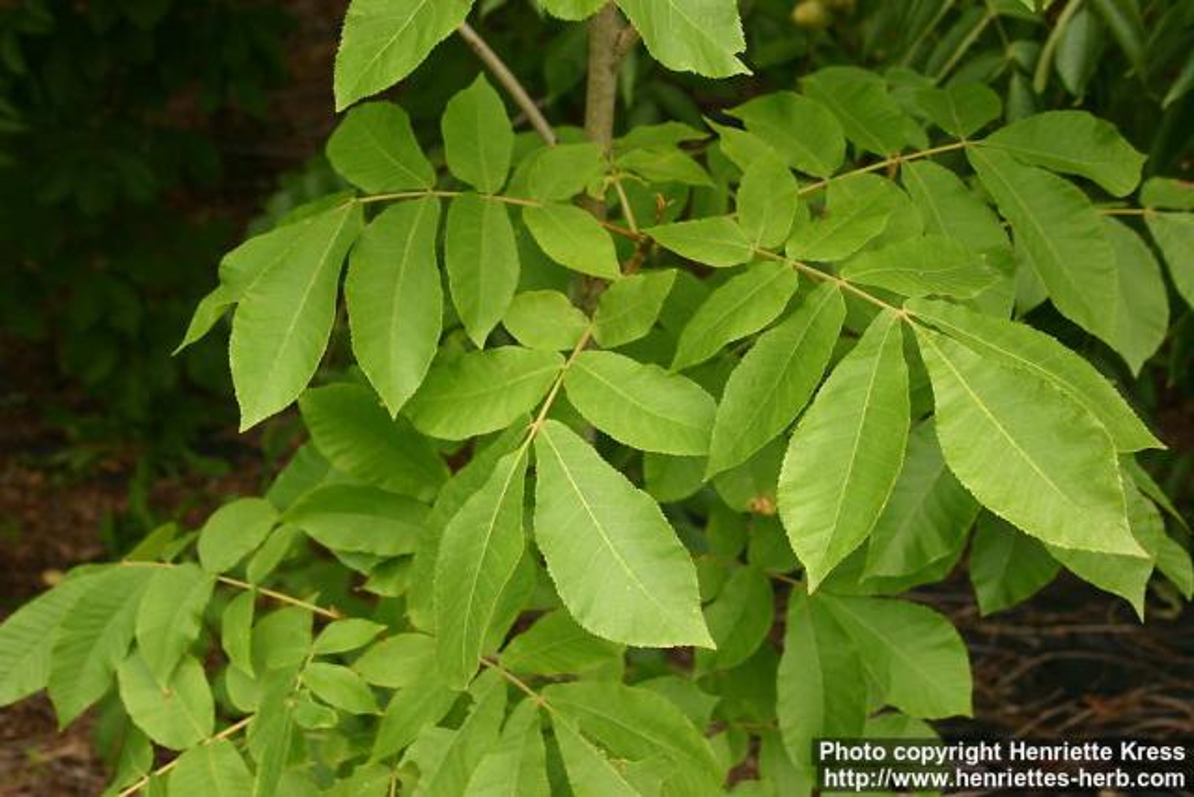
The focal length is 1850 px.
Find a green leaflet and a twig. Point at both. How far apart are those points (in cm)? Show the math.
Green leaflet: at (847, 452), depth ≈ 72.3 cm
Twig: at (508, 83), depth ≈ 98.6 cm
Difference across the image ≈ 23.9 cm
Depth difference = 98.6 - 72.3 = 26.3 cm
Distance = √(difference across the image² + depth difference²) = √(23.9² + 26.3²) = 35.5 cm
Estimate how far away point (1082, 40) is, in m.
1.068
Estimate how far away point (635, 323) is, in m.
0.842
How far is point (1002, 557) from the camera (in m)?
0.944
